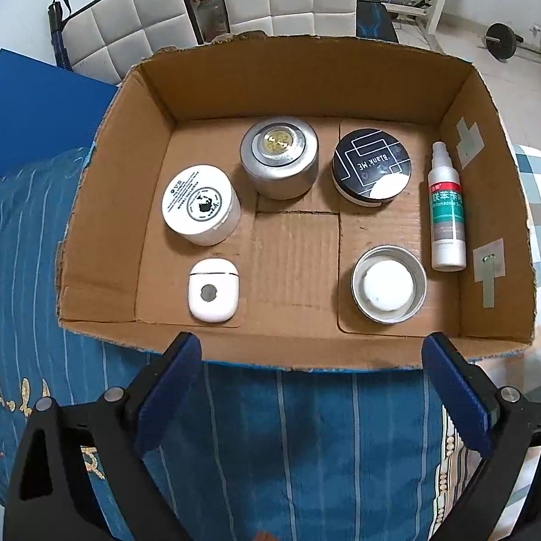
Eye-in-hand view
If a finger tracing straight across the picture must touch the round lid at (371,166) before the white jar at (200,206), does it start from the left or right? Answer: Right.
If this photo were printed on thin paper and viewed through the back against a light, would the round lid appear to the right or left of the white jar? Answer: Left.
